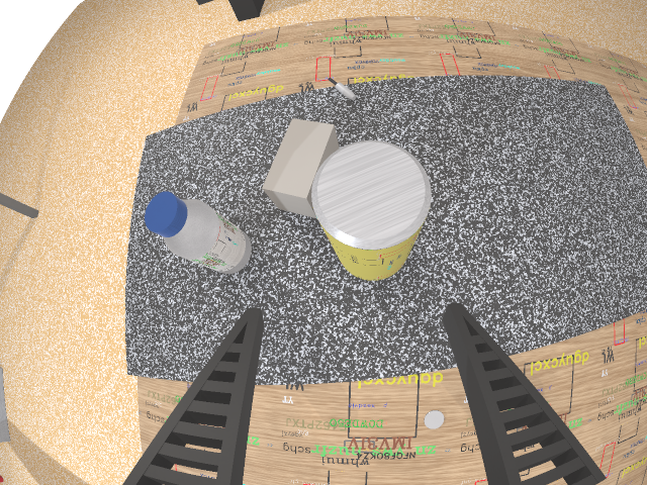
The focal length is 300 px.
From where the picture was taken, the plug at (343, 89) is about 317 mm away.
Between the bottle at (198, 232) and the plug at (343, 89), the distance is 231 mm.
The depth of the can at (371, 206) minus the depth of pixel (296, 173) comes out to -96 mm.
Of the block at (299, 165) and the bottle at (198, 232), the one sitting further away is the block.
